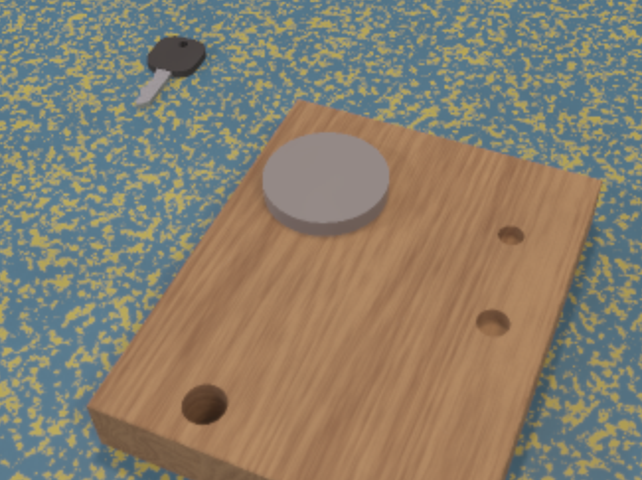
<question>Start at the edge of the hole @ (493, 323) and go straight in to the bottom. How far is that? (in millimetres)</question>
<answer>5 mm</answer>
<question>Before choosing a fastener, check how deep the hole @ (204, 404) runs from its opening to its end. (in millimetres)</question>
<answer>17 mm</answer>
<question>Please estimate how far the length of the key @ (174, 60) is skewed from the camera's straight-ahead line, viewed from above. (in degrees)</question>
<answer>24°</answer>
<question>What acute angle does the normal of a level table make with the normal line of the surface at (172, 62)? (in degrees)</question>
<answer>2°</answer>
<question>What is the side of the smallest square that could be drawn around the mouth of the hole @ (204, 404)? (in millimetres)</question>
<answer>13 mm</answer>
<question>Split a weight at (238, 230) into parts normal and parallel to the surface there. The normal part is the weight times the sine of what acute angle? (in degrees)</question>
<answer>90°</answer>
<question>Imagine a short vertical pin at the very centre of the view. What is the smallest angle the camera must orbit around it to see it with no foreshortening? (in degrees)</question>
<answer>49°</answer>
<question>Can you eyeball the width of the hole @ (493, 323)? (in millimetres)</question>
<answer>10 mm</answer>
